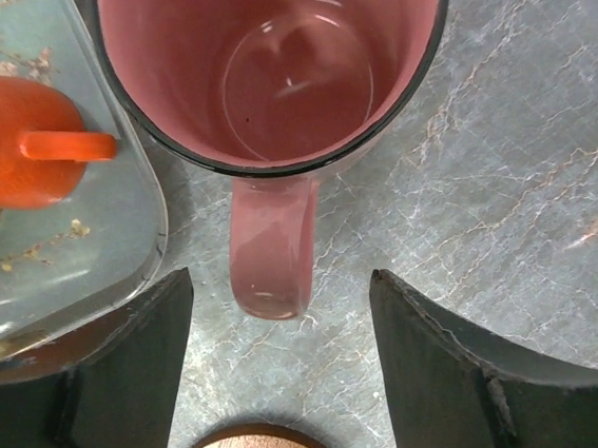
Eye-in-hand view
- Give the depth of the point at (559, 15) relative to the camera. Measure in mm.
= 213
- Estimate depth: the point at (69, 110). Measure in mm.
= 218
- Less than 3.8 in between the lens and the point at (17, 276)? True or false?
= false
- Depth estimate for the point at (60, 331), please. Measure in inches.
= 9.2
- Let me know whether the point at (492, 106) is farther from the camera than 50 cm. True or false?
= false
